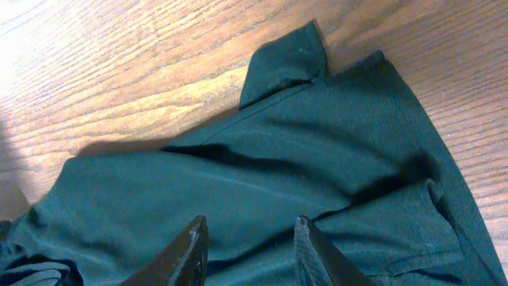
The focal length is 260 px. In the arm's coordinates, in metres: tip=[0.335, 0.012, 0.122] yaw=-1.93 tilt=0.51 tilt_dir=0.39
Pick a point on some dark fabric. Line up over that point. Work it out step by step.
Dark fabric: at (329, 153)
Spot straight below the gripper: (307, 174)
Gap right in the picture ≈ 0.016 m
Gap up in the picture ≈ 0.019 m
Picture right, in the arm's axes = (cos(yaw), sin(yaw)) = (cos(-1.93), sin(-1.93)) = (-0.352, -0.936)
Picture up, in the arm's axes = (-sin(yaw), cos(yaw)) = (0.936, -0.352)
Move = gap right × picture right + gap up × picture up = 0.016 × (-0.352, -0.936) + 0.019 × (0.936, -0.352) = (0.012, -0.022) m
Goal = tip + move = (0.335, 0.012) + (0.012, -0.022) = (0.347, -0.010) m
Distance to move = √(0.012² + (-0.022)²) = 0.025 m
Lined up before moving (within 0.02 m)? 0.025 ≥ 0.02, so no
